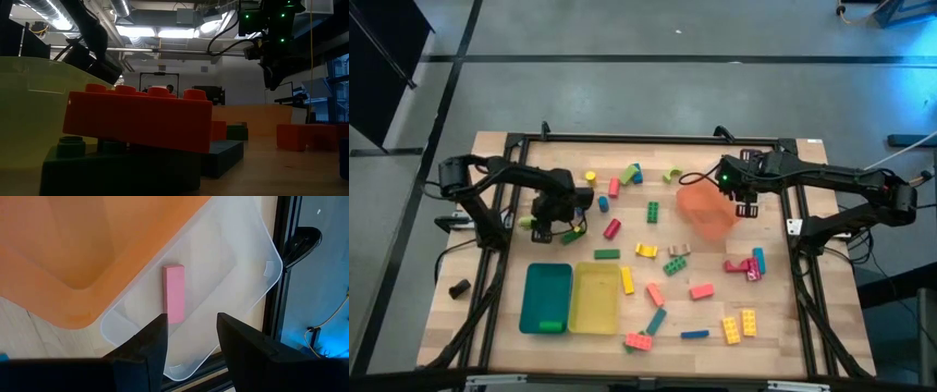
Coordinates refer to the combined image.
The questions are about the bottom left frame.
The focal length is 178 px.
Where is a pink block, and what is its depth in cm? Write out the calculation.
Pixel: (174, 294)
Opposite edges: (174, 265), (174, 323)
Span in the image = 323 - 265 = 58 px
Real span ≈ 7.7 cm
Distance from the camera = focal length · real span / span in the image = 178 · 7.7 / 58 = 23.6 cm
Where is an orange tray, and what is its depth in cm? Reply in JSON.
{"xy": [70, 245], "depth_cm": 17.6}
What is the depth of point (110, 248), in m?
0.19
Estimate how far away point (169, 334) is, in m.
0.26
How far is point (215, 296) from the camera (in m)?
0.27
